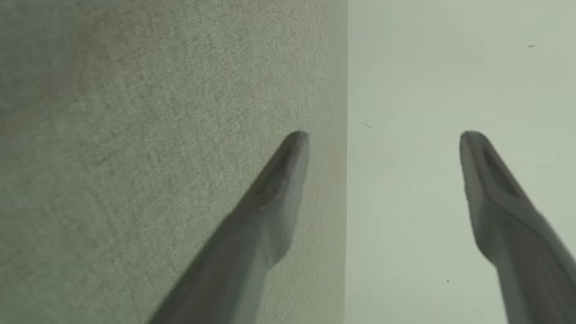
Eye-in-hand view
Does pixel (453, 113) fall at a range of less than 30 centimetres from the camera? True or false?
False.
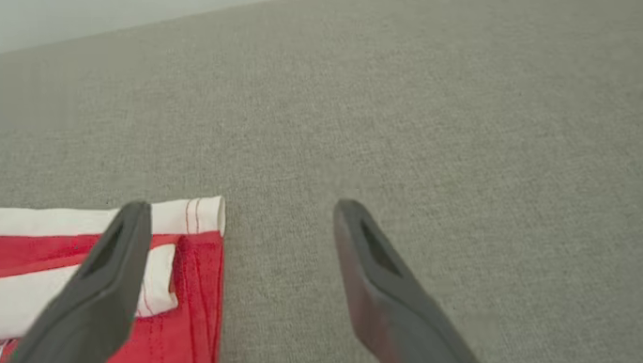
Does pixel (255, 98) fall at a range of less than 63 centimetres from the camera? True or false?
True.
